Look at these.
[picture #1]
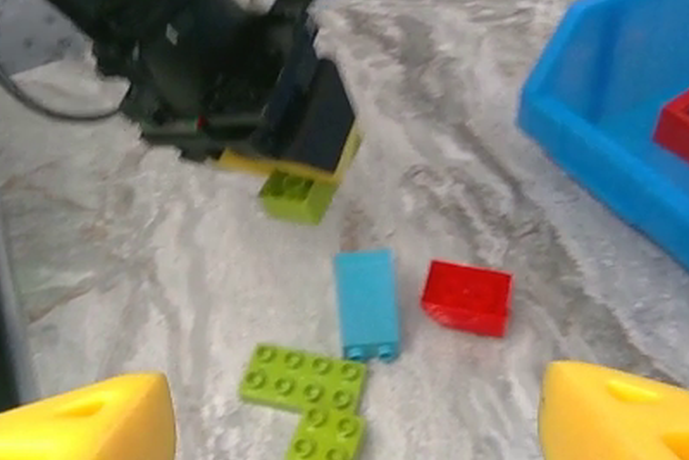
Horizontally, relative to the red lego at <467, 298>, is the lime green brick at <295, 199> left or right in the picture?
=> left
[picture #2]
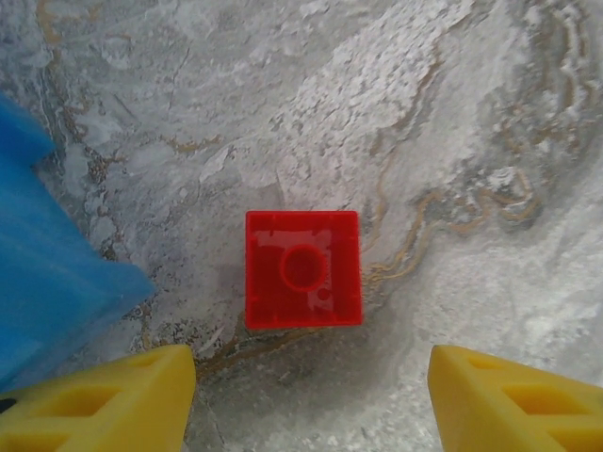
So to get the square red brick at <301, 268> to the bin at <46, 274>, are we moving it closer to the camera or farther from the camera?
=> closer
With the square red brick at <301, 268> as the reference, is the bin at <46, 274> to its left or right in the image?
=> left
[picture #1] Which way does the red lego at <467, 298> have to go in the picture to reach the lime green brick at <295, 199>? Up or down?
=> up
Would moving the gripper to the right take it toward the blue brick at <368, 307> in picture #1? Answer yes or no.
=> yes
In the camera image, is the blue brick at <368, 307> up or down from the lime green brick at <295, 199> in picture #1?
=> down
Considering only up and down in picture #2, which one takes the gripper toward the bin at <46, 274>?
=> up
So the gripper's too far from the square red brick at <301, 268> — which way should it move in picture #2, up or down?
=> up
